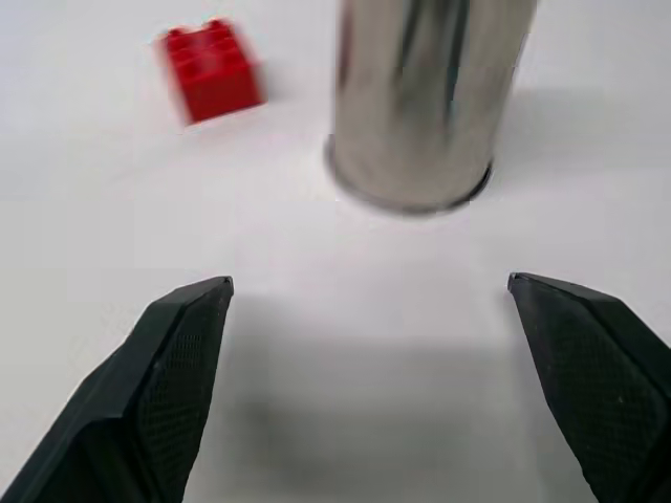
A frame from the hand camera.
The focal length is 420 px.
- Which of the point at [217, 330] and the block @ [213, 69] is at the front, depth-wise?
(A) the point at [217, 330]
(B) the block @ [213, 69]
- A
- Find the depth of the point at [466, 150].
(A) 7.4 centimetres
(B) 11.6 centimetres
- B
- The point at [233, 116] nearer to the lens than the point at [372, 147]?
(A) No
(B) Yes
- A
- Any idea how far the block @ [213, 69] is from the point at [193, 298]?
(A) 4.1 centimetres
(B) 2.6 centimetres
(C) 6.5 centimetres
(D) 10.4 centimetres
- D
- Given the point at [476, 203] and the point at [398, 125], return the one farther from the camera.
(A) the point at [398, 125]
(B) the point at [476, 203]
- B
